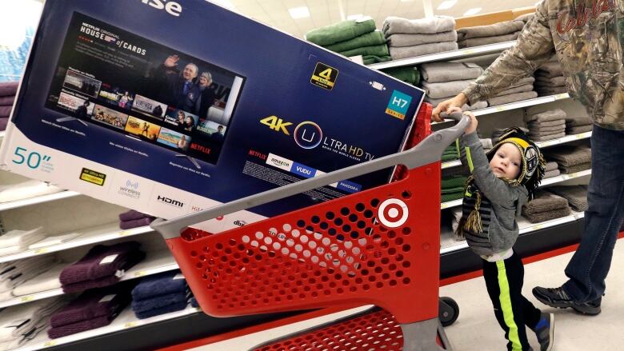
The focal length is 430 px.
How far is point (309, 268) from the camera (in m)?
1.053
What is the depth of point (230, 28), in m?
1.017
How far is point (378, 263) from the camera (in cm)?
103.4
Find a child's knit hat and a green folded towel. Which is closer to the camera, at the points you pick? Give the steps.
Child's knit hat: at (527, 157), depth: about 133.1 cm
Green folded towel: at (340, 31), depth: about 207.6 cm
Depths: 133.1 < 207.6
Closer to the camera: child's knit hat
